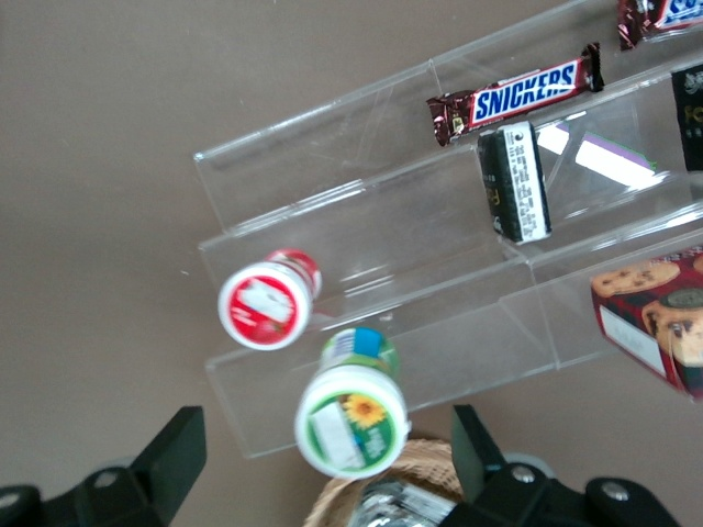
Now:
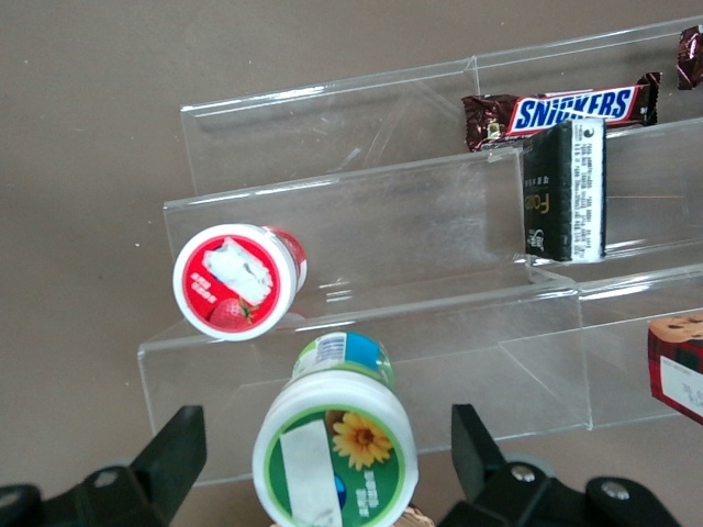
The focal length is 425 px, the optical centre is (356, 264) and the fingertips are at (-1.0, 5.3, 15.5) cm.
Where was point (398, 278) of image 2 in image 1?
[396, 269]
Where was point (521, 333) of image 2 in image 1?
[491, 304]
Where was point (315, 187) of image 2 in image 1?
[314, 209]
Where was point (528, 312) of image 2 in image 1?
[493, 288]
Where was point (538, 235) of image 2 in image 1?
[497, 221]
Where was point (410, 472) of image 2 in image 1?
[401, 426]
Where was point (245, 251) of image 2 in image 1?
[267, 286]
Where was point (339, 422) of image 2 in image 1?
[346, 401]
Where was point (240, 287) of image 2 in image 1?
[269, 311]
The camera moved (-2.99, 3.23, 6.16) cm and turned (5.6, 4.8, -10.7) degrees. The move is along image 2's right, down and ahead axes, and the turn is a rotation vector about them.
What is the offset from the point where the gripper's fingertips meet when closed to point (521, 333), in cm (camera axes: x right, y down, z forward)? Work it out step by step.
Match in image 1: (491, 304)
Lens distortion: small
Without the rotation = (491, 304) rotated by (-5.6, -4.8, 10.7) degrees = (441, 366)
Disparity in x = 441 - 521 = -80 px
Pixels from centre = 441 - 356 = 85 px
Depth = (focal length · move right - pixels from centre · move ahead) / disparity = (425 · (-2.99) - 85 · 6.16) / (-80) = (-1270.75 - 523.6) / (-80) = -1794.35 / (-80) = 22.4 cm
Right of the camera = (x - centre x) · depth / focal length = (521 - 356) · 22.4 / 425 = 8.7 cm
Down from the camera = (y - centre y) · depth / focal length = (333 - 264) · 22.4 / 425 = 3.6 cm
From the fingertips = (right, down, depth) - fingertips = (8.7, 3.6, 22.4) - (-1.0, 5.3, 15.5) = (9.7, -1.7, 6.9) cm
Is that point where the fingertips would close? no
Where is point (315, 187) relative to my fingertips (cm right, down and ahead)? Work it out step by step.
Match in image 1: (314, 209)
Lens distortion: small
Without the rotation = (314, 209) rotated by (-5.6, -4.8, 10.7) degrees = (286, 240)
Disparity in y = 240 - 187 = 53 px
Pixels from centre = 240 - 264 = -24 px
Depth = (focal length · move down - pixels from centre · move ahead) / disparity = (425 · 3.23 - (-24) · 6.16) / 53 = (1372.75 - (-147.84)) / 53 = 1520.59 / 53 = 28.7 cm
Right of the camera = (x - centre x) · depth / focal length = (315 - 356) · 28.7 / 425 = -2.8 cm
Down from the camera = (y - centre y) · depth / focal length = (187 - 264) · 28.7 / 425 = -5.2 cm
From the fingertips = (right, down, depth) - fingertips = (-2.8, -5.2, 28.7) - (-1.0, 5.3, 15.5) = (-1.8, -10.5, 13.2) cm
Is that point where the fingertips would close? no
